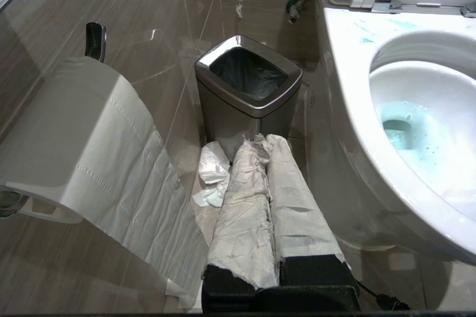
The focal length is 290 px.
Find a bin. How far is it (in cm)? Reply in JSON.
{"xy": [248, 114], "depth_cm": 64.9}
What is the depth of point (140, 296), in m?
0.557
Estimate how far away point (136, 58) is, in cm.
43.2
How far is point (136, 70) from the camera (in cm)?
43.8
